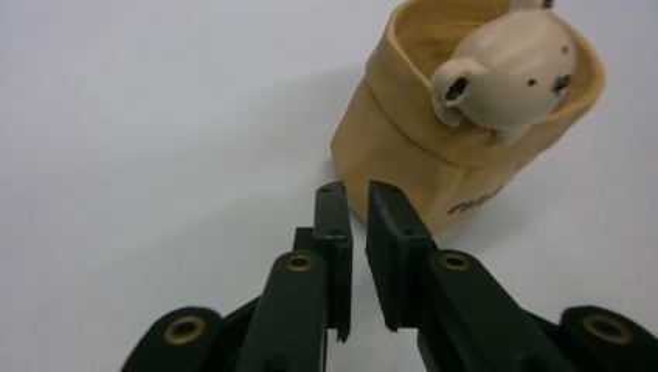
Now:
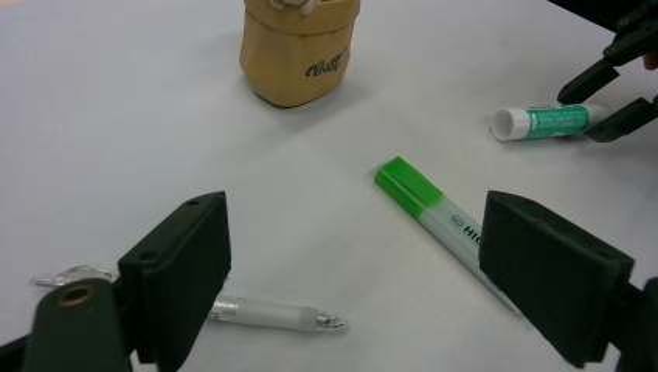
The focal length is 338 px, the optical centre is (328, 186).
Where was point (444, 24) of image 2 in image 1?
[640, 92]
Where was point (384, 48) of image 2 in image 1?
hidden
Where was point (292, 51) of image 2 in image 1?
[440, 185]
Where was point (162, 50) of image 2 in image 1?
[220, 94]
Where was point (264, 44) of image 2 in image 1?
[389, 156]
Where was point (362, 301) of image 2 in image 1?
out of view
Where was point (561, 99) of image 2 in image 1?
out of view
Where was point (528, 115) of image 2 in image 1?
out of view
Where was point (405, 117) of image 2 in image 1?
[586, 281]
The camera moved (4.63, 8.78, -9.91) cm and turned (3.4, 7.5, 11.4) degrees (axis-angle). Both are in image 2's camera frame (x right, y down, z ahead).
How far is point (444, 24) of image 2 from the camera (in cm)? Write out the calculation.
Same point in image 1: (640, 92)
Lens distortion: small
Corrected for the turn = (640, 92) rotated by (-3.4, -7.5, -11.4) degrees = (543, 72)
Disparity in x = 543 − 444 = 99 px
Pixels from centre = 543 − 328 = 215 px
Depth = (focal length × move right − pixels from centre × move ahead) ÷ disparity = (338 × 4.63 − 215 × (-9.91)) ÷ 99 = (1564.94 − (-2130.65)) ÷ 99 = 3695.59 ÷ 99 = 37.3 cm
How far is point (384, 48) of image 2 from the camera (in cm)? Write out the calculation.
Same point in image 1: hidden, so can't triangulate
Estimated depth ≈ 32.6 cm
